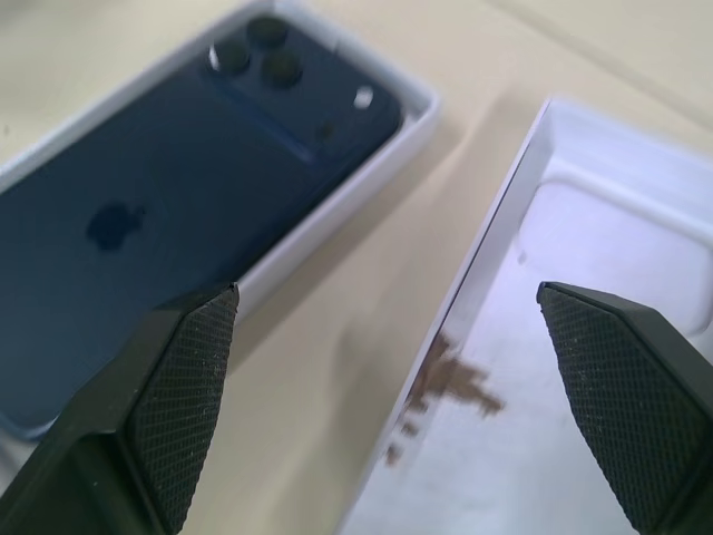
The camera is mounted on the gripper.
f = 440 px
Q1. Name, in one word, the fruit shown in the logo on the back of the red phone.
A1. Apple, but the phone is dark blue, not red.

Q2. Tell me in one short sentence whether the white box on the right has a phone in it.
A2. No, there is no phone in it.

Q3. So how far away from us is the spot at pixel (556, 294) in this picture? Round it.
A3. Around 10 centimetres

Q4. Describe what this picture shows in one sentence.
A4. Two dark gripper fingers are above a pale surface, with a dark blue phone lying in a white box on the left and another white box with a brown mark inside on the right.

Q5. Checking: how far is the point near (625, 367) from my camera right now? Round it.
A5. Around 7 centimetres

